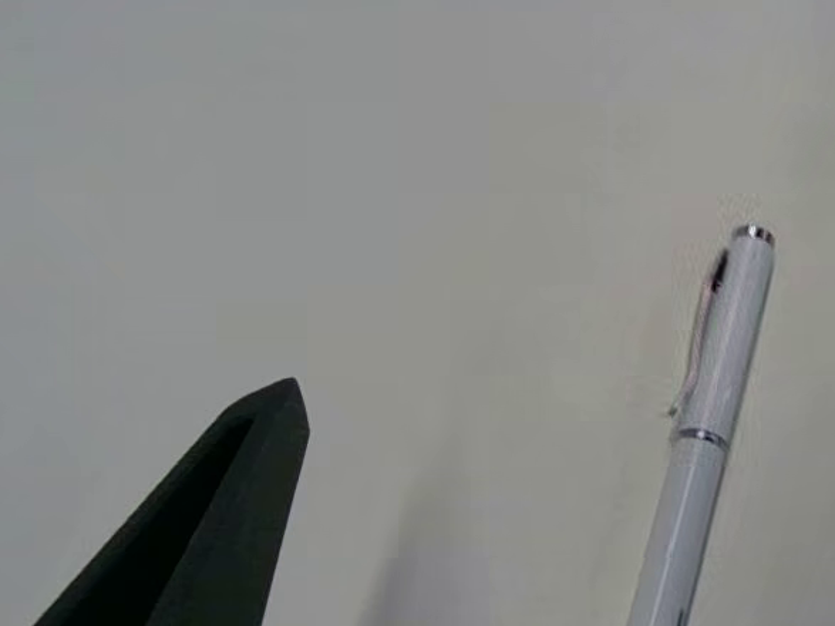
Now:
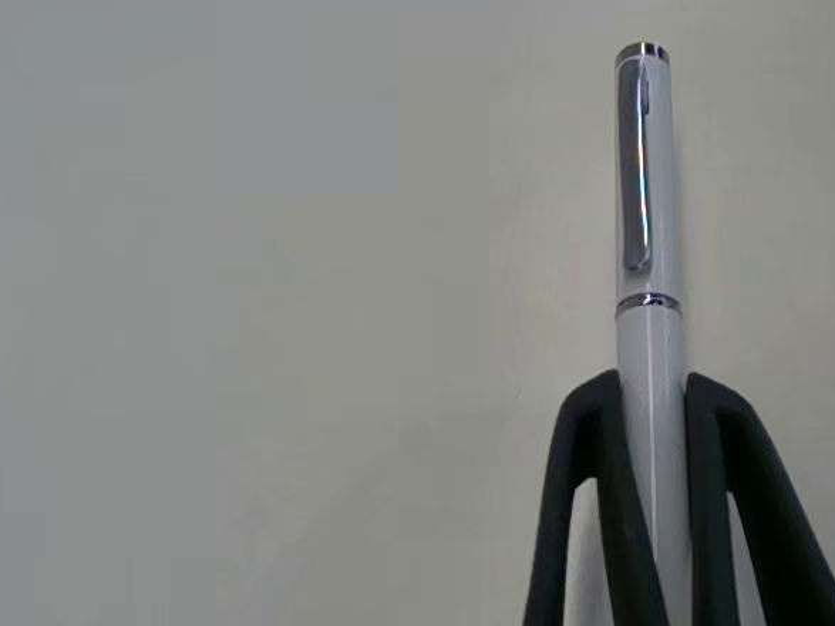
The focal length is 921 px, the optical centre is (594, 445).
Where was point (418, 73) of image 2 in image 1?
[616, 139]
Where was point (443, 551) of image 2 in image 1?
[620, 544]
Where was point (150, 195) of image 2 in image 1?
[383, 224]
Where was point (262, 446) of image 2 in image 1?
[470, 442]
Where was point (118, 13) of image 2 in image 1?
[362, 70]
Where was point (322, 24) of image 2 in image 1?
[534, 91]
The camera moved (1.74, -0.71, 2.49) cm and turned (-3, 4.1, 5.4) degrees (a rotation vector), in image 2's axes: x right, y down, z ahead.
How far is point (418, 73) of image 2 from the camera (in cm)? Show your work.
Same point in image 1: (616, 139)
Lens distortion: small
With the camera's turn undone = (616, 139) rotated by (3, -4.1, -5.4) degrees = (518, 86)
Parallax in x = 518 - 418 = 100 px
Pixels from centre = 518 - 594 = -76 px
Depth = (focal length × move right - pixels from centre × move ahead) / parallax = (921 × 1.74 - (-76) × 2.49) / 100 = (1602.54 - (-189.24)) / 100 = 1791.78 / 100 = 17.9 cm
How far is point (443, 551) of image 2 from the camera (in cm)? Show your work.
Same point in image 1: (620, 544)
Lens distortion: small
With the camera's turn undone = (620, 544) rotated by (3, -4.1, -5.4) degrees = (561, 496)
Parallax in x = 561 - 443 = 118 px
Pixels from centre = 561 - 594 = -33 px
Depth = (focal length × move right - pixels from centre × move ahead) / parallax = (921 × 1.74 - (-33) × 2.49) / 118 = (1602.54 - (-82.17)) / 118 = 1684.71 / 118 = 14.3 cm
